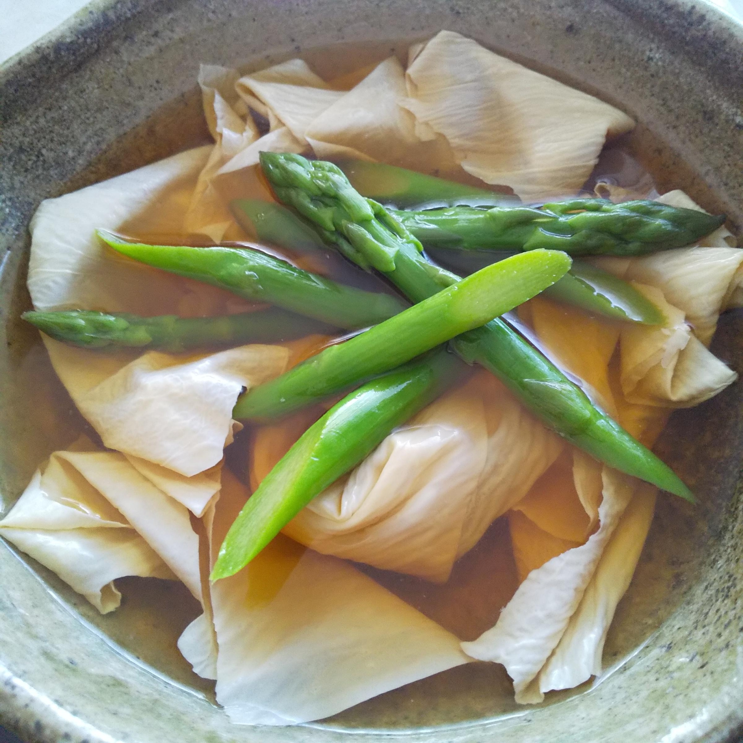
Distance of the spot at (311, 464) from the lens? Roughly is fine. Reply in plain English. 163 millimetres or so.
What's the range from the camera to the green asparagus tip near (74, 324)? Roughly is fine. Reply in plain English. 185 millimetres, roughly.
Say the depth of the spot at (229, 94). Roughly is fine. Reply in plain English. 209 millimetres.
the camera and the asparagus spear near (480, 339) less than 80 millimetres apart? No
